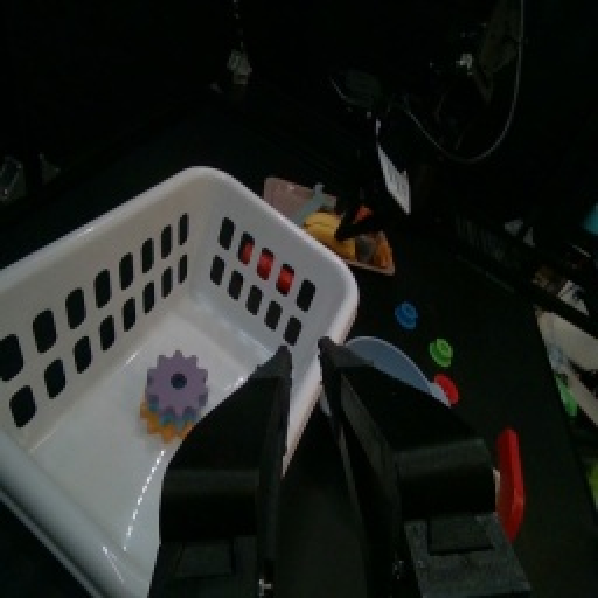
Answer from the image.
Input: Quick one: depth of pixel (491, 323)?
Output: 60.9 cm
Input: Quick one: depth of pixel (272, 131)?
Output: 74.7 cm
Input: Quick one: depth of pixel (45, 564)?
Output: 25.2 cm
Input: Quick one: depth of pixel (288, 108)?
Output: 83.3 cm
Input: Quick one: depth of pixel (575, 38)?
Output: 67.6 cm
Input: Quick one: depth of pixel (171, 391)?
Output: 32.9 cm
